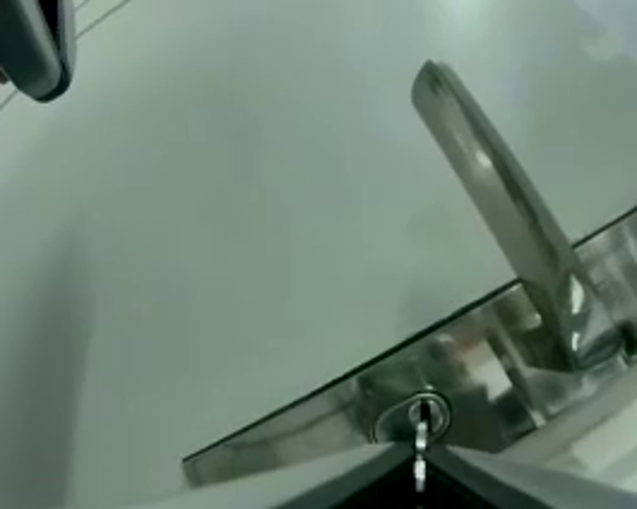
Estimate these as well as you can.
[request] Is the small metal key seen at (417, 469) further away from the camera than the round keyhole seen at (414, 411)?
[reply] no
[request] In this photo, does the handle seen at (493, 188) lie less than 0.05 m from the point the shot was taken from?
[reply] no
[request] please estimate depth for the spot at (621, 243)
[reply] 14.5 cm
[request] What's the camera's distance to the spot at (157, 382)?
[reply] 21.2 cm
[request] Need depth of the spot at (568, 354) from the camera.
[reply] 9.7 cm
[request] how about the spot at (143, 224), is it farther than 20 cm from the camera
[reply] yes
